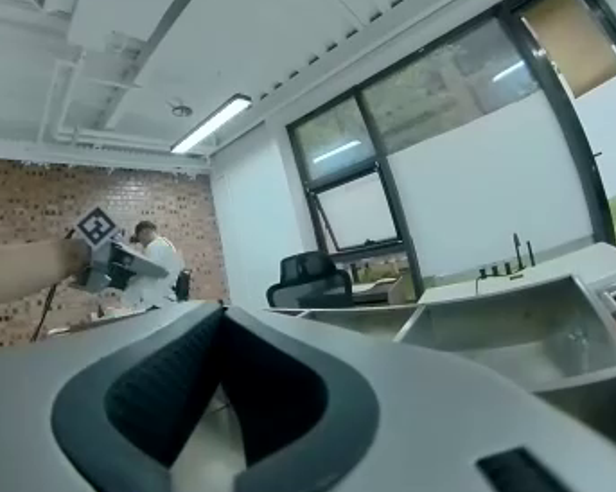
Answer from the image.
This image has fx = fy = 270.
estimated depth of point (92, 313)	2.39m
camera-to-point (311, 97) distance	2.75m
d(point (61, 88), point (58, 38))	0.60m
true distance point (431, 40) to point (144, 42)	2.61m
which farther point (358, 180) vs point (58, 38)	point (358, 180)
depth of point (431, 40)	2.11m
camera depth of point (144, 42)	1.40m
point (61, 88) distance from lens	1.42m
